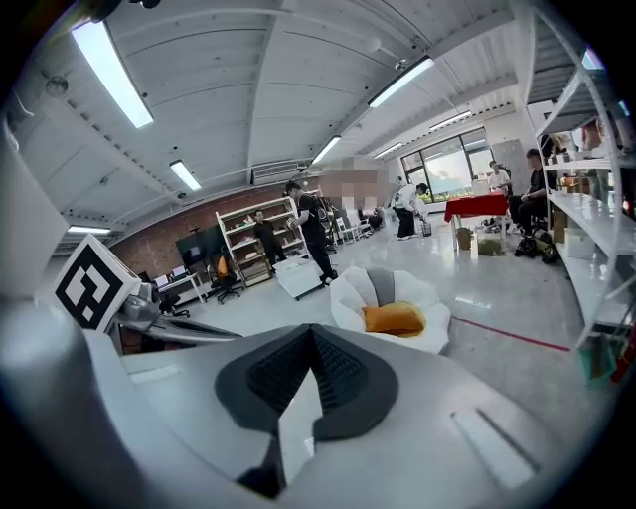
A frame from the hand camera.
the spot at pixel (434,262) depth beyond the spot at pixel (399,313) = 0.98 m
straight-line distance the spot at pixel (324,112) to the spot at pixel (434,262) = 3.13 m
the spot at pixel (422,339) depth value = 0.65 m
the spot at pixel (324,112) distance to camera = 2.17 m
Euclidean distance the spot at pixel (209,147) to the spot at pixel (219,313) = 3.02 m
